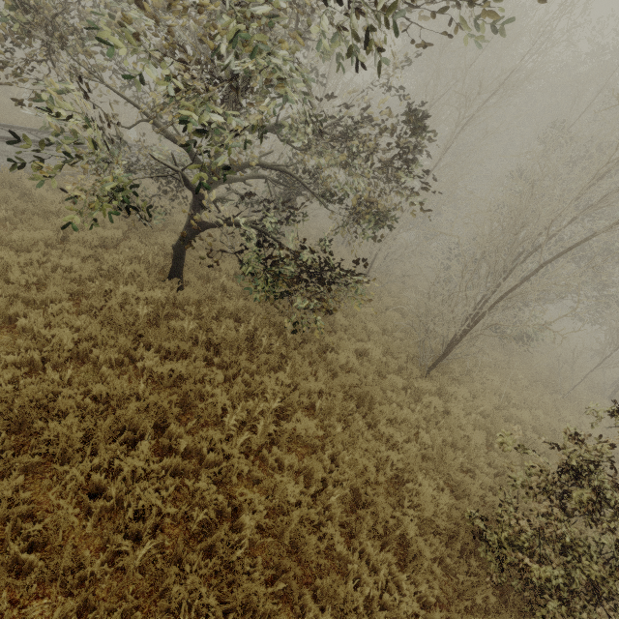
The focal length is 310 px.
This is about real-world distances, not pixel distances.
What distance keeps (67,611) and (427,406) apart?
8.23 meters

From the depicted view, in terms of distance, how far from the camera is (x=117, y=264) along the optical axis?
25.8 feet

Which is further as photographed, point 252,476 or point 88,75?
point 88,75

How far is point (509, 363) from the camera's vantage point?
14.0m

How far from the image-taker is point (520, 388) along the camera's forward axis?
37.7ft

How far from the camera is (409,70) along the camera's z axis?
20.8 m

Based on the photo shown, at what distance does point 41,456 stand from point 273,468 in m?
3.30

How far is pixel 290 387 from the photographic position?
23.4ft

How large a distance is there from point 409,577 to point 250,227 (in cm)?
743

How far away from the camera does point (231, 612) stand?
3.72 m

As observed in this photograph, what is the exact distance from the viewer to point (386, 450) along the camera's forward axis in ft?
21.1

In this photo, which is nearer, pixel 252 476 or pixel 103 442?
pixel 103 442

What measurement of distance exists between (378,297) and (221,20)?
1259 cm

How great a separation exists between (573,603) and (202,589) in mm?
4675

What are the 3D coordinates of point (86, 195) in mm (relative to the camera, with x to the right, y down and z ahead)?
(-3126, -1594, 4340)

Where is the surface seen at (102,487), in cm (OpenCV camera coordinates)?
(-278, 239, 414)

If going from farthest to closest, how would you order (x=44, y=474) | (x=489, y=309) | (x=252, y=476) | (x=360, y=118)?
(x=489, y=309) > (x=360, y=118) > (x=252, y=476) > (x=44, y=474)

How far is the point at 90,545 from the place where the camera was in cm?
372

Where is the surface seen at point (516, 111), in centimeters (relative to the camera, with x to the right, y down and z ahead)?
(1405, -1339, 2095)

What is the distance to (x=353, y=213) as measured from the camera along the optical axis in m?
7.98

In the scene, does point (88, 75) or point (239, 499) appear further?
point (88, 75)

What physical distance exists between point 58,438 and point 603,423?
16.8 meters

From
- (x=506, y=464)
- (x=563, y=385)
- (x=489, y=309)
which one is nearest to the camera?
(x=506, y=464)
